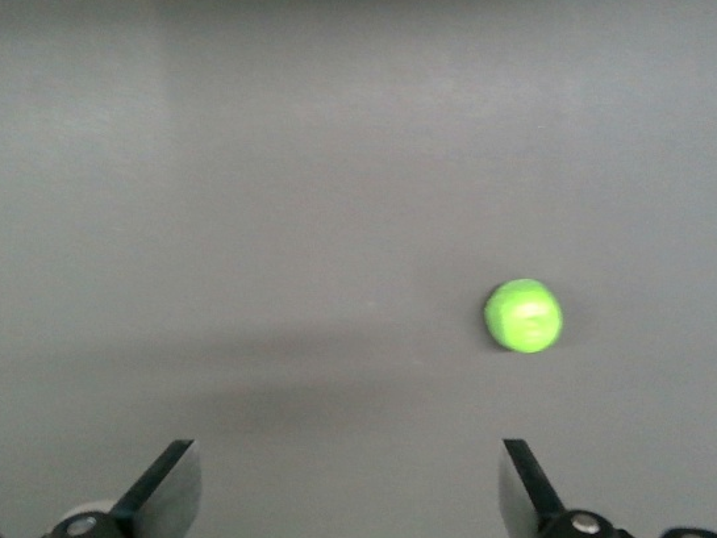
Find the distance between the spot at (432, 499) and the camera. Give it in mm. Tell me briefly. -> 606 millimetres from the camera.
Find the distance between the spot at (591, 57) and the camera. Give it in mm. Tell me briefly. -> 516 millimetres from the camera.
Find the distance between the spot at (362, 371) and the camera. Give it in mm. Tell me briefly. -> 580 millimetres from the camera.
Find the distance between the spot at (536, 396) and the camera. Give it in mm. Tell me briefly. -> 580 millimetres from the camera.
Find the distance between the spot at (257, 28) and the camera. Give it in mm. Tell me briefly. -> 522 millimetres from the camera.
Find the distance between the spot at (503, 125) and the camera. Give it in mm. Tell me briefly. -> 530 millimetres from the camera.
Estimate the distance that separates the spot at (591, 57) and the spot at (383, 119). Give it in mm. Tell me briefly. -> Around 222 millimetres.
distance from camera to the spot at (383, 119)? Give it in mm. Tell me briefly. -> That's 533 millimetres.
